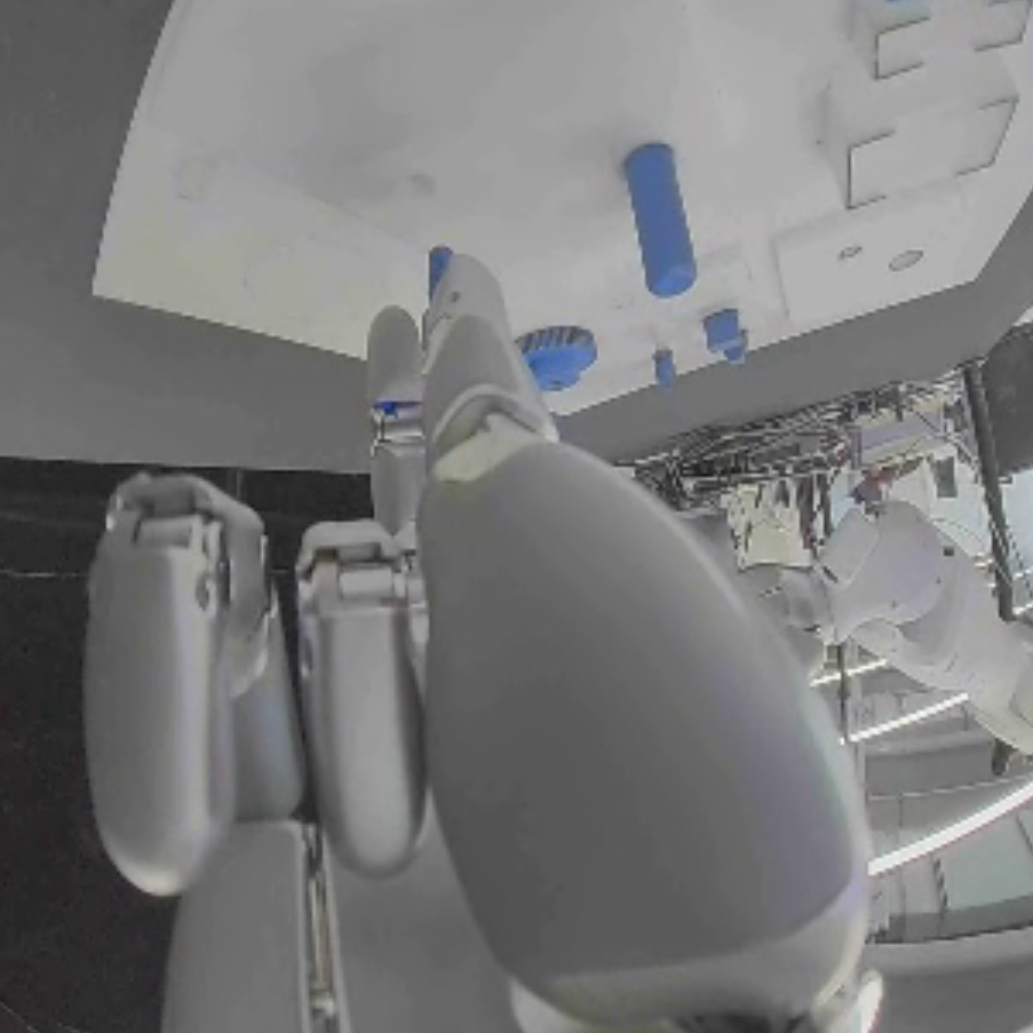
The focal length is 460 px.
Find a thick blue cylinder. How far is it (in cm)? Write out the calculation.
Position in the image: (660, 214)
Endpoints: (645, 145), (675, 293)
Size in pixels = sqrt((675 - 645)^2 + (293 - 145)^2) = 151 px
Physical size: about 4.3 cm
Distance from the camera = focal length * physical size / size in pixels = 460 * 4.3 / 151 = 13.1 cm
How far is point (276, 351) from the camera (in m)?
0.227
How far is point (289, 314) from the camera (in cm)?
19.5
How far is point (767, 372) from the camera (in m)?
0.463
